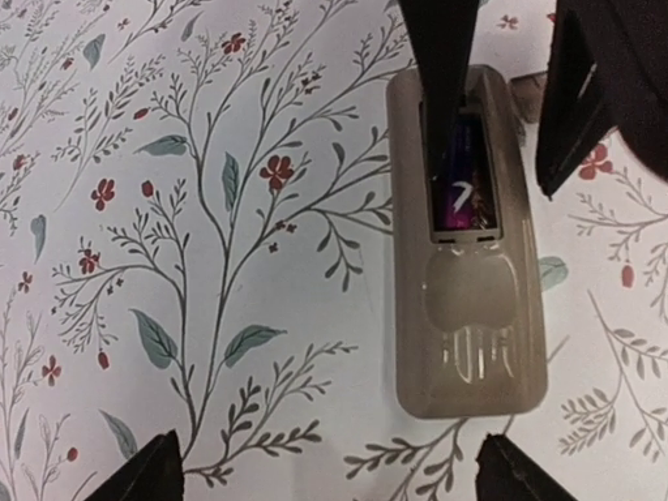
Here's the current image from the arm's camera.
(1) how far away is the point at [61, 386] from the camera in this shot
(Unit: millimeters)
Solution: 179 mm
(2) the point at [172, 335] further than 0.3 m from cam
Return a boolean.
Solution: false
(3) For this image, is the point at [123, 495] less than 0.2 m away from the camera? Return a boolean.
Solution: true
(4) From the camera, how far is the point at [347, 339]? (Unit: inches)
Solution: 6.2 in
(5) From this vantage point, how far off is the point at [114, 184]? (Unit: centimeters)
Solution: 20.5 cm
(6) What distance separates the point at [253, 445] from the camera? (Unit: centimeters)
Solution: 15.4 cm
